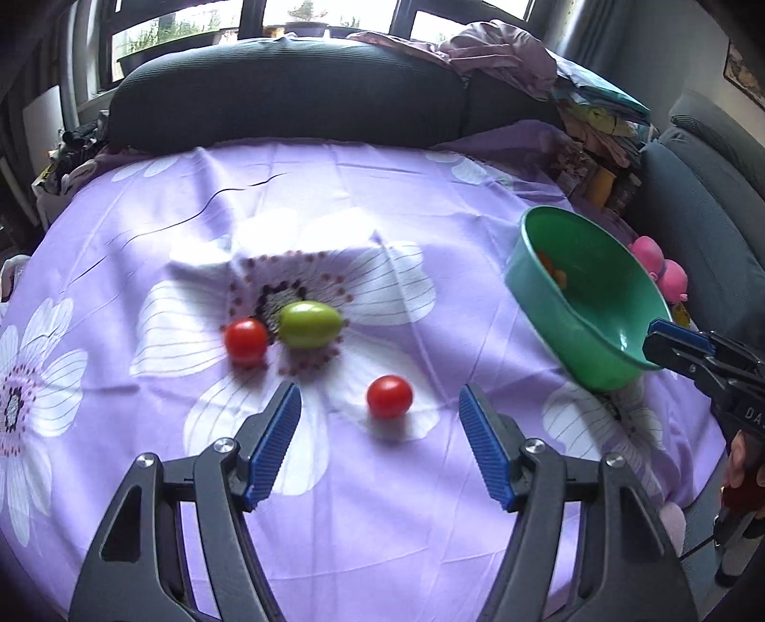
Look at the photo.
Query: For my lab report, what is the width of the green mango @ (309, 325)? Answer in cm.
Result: My estimate is 4.3 cm.
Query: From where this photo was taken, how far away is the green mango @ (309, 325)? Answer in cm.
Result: Maybe 18.4 cm.
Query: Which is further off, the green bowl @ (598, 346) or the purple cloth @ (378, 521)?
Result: The green bowl lies farther out.
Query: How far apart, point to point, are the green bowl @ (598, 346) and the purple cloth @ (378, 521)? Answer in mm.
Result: Somewhere around 177 mm.
